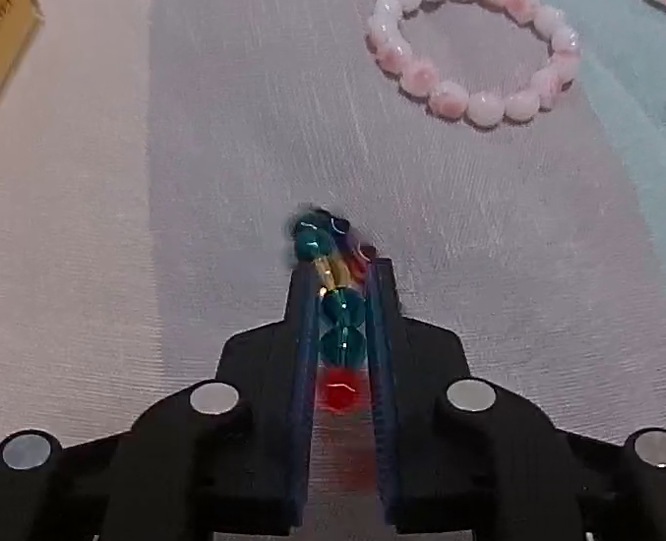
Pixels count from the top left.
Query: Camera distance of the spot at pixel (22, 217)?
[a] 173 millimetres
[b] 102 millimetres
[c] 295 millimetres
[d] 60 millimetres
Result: [a]
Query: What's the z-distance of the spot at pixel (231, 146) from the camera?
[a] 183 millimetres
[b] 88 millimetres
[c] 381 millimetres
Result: [a]
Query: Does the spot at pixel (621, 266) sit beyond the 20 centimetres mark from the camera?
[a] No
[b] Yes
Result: [a]
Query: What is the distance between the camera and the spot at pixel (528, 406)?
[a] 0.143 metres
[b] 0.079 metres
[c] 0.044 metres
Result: [b]
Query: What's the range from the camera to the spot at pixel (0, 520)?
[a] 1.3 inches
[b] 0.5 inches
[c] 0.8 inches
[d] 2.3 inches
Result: [d]
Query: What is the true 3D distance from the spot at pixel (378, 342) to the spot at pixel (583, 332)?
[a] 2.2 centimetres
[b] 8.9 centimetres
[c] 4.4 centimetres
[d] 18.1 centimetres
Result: [b]
